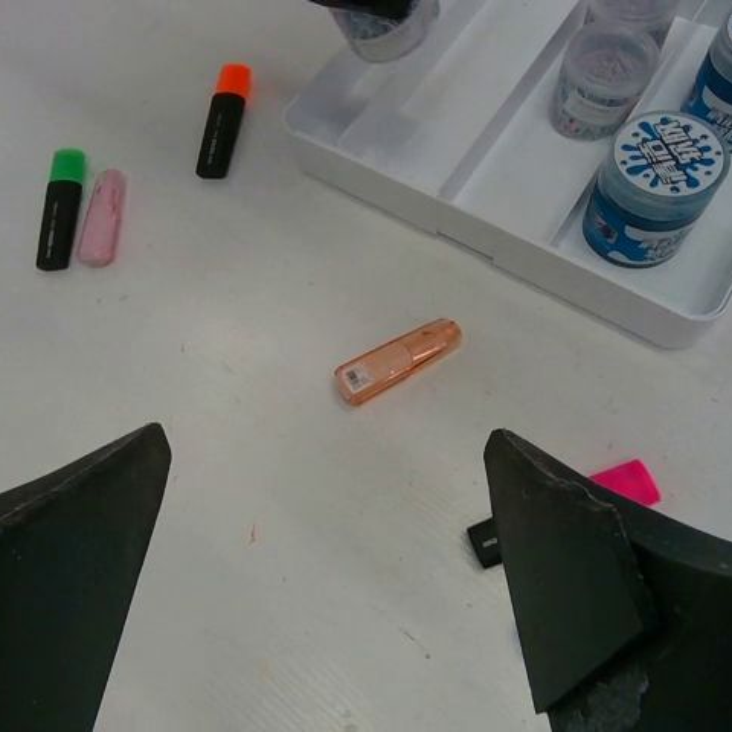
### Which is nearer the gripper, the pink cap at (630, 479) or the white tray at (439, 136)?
The pink cap

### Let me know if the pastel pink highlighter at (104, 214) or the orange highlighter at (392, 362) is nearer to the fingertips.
The orange highlighter

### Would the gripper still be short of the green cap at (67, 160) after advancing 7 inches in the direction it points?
Yes

